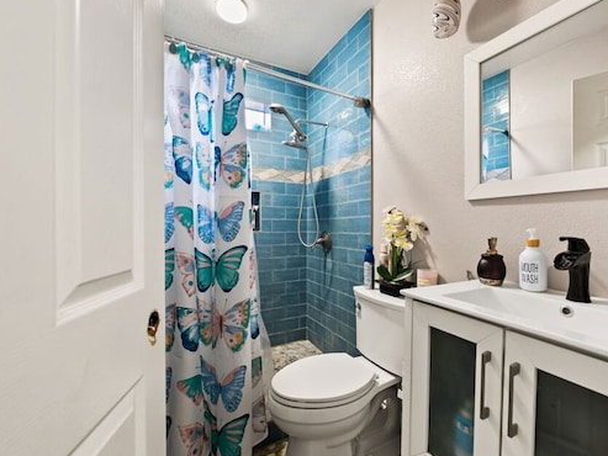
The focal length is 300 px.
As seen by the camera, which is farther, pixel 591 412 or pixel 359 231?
pixel 359 231

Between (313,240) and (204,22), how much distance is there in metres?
1.65

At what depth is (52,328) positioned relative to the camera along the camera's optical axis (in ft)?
1.22

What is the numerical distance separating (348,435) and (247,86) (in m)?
2.22

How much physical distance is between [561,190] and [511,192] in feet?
0.47

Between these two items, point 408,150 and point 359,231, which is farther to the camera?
point 359,231

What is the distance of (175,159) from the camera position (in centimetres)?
137

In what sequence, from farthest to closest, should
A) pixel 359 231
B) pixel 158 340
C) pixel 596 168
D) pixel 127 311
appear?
pixel 359 231 → pixel 596 168 → pixel 158 340 → pixel 127 311

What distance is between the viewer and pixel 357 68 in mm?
1822

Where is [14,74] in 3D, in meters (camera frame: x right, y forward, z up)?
(-0.31, 0.32, 0.17)

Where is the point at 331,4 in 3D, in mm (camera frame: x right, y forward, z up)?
(161, 1657, 1295)

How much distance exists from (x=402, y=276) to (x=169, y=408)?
3.92ft

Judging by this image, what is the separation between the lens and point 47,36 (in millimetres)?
364

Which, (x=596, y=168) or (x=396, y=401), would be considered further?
(x=396, y=401)

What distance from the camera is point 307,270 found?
2468 mm

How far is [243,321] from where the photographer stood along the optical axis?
1.44 metres

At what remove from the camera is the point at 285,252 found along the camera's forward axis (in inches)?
94.9

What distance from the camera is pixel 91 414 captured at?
1.44 feet

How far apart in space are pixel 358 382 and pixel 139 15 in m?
1.34

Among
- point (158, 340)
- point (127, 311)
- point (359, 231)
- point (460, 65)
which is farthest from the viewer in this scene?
point (359, 231)

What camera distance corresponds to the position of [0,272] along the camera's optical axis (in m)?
0.31

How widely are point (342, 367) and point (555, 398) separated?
2.79 ft

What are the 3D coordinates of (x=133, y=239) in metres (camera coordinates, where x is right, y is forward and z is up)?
(-0.32, 0.58, -0.02)
